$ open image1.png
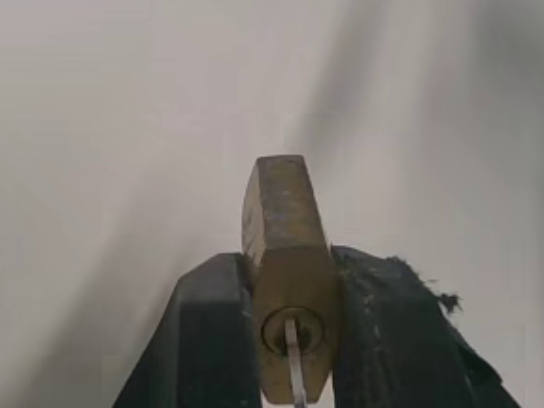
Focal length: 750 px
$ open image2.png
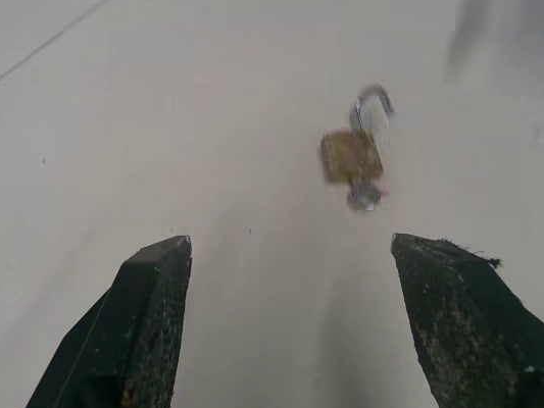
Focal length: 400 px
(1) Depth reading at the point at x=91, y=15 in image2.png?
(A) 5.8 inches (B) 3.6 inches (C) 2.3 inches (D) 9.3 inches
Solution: D
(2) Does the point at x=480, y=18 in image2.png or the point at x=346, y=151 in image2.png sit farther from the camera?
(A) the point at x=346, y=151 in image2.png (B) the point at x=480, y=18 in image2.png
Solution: B
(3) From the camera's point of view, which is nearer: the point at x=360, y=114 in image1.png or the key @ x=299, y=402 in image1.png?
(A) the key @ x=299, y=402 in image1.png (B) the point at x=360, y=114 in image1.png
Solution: A
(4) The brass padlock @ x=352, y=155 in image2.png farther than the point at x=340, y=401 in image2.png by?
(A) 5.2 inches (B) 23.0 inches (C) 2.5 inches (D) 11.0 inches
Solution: C
